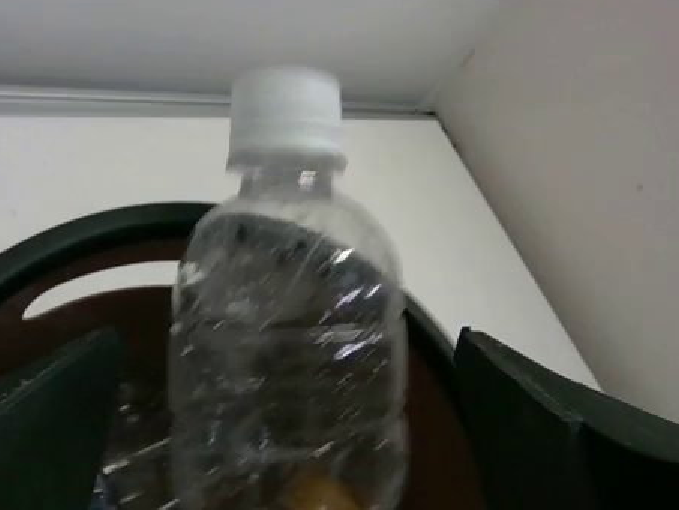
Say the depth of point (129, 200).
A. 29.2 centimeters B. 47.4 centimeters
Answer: B
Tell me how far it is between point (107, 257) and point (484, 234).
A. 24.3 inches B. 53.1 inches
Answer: A
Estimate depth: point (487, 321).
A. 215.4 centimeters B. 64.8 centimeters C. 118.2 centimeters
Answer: B
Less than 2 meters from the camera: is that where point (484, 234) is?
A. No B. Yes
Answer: B
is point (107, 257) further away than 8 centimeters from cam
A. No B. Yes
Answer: B
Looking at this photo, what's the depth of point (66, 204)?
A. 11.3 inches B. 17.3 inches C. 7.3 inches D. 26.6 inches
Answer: B
